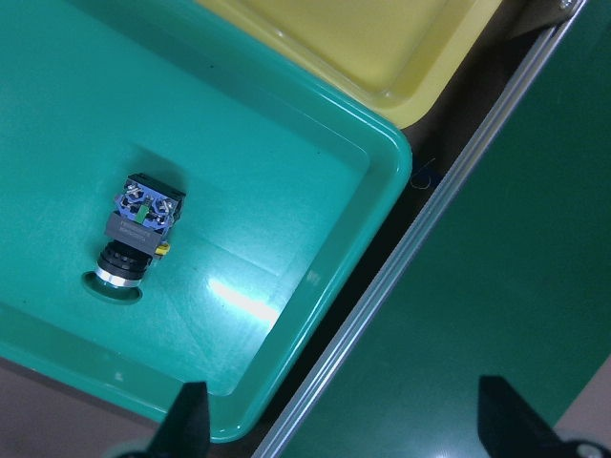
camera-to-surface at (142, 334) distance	12 inches
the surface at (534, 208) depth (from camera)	10 inches
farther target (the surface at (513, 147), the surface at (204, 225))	The surface at (204, 225)
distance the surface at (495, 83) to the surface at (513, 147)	3 inches
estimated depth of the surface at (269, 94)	11 inches
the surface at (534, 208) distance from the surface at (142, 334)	10 inches
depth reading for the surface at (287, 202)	12 inches
